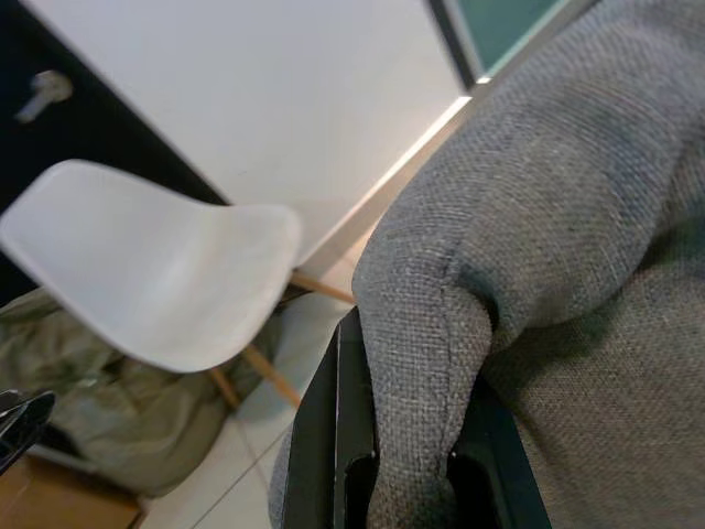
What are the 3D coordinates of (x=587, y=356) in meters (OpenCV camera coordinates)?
(0.048, 0.020, 0.090)

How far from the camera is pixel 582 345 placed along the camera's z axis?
91 mm

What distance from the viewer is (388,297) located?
2.81 inches

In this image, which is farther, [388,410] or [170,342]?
[170,342]

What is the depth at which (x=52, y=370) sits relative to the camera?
0.975m

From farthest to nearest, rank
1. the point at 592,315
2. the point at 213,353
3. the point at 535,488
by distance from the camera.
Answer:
the point at 213,353 > the point at 592,315 > the point at 535,488

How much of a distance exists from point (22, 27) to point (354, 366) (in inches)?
44.94

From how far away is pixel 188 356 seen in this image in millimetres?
880

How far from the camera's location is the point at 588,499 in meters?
0.094

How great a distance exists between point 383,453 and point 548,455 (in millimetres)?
48

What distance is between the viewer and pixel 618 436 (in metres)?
0.088

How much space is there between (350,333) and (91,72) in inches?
42.69

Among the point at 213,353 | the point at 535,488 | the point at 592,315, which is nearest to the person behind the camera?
the point at 535,488

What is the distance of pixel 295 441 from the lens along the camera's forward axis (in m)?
0.068

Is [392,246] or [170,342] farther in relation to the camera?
[170,342]

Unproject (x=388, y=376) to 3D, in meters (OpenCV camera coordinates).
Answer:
(0.005, 0.018, 0.068)

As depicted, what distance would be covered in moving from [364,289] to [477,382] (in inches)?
0.95

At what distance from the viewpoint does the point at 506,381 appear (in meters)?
0.097

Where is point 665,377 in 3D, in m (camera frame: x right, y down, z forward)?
(0.061, 0.023, 0.086)

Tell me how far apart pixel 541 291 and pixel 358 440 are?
36 millimetres

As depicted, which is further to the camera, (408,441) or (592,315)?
(592,315)

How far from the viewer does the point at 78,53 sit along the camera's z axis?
91.4 centimetres
